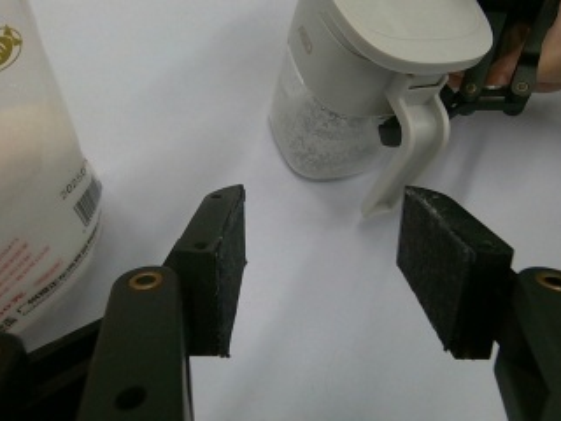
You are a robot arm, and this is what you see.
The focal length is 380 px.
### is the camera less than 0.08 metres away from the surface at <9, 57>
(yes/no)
no

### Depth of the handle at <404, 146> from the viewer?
0.18 metres

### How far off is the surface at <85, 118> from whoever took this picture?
0.24 metres

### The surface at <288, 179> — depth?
0.25 metres

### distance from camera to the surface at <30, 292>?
0.16 metres

